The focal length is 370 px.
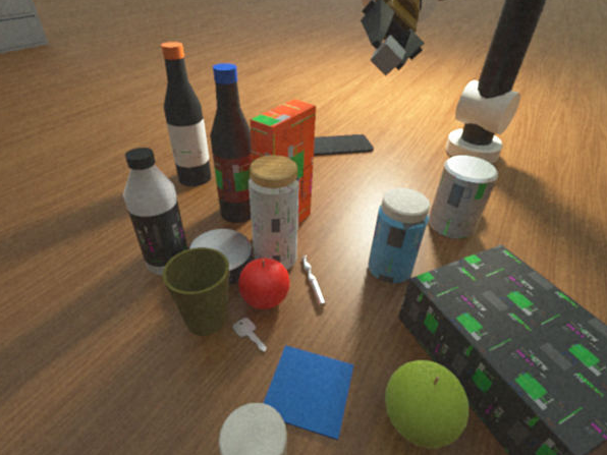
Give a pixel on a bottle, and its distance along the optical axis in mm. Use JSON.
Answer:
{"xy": [153, 211], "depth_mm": 437}

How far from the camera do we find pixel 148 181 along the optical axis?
0.425m

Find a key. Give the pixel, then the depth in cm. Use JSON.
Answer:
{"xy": [247, 332], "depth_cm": 43.2}

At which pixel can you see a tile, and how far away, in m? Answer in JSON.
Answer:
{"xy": [310, 391], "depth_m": 0.381}

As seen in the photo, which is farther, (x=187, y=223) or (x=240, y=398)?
(x=187, y=223)

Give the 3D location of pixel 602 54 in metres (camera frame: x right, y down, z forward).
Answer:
(1.236, -0.717, 1.525)

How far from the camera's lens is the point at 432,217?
587 mm

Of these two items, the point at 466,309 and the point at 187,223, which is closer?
the point at 466,309

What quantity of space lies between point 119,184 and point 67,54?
95.8cm

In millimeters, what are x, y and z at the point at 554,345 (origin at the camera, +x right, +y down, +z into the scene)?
(236, 111, 352)

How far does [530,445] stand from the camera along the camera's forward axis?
0.316 m

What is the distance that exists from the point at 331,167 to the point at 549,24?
204.9 cm

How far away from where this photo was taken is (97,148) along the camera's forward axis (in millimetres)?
772

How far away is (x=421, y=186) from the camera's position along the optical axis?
0.693 metres

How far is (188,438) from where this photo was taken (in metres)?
0.346

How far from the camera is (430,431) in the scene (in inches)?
12.23

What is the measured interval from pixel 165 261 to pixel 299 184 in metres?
0.215

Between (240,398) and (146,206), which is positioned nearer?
(240,398)

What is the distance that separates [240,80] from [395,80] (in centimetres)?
48.7

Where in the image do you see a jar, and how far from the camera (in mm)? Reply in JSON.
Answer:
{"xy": [274, 209], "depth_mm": 437}

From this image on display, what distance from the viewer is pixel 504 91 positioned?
0.687 metres
